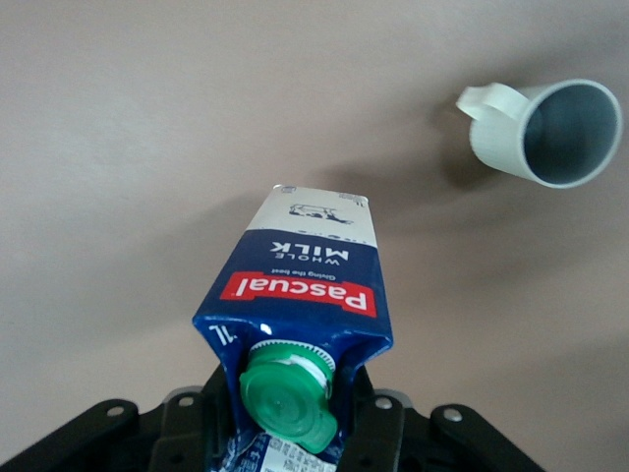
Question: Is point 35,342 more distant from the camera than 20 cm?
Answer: Yes

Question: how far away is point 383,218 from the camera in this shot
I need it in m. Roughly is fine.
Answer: 0.41 m

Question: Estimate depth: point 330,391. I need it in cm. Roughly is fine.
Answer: 13 cm

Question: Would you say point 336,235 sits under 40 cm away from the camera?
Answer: Yes

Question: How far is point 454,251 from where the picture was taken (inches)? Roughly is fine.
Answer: 17 in

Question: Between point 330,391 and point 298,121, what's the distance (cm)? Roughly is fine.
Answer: 30 cm

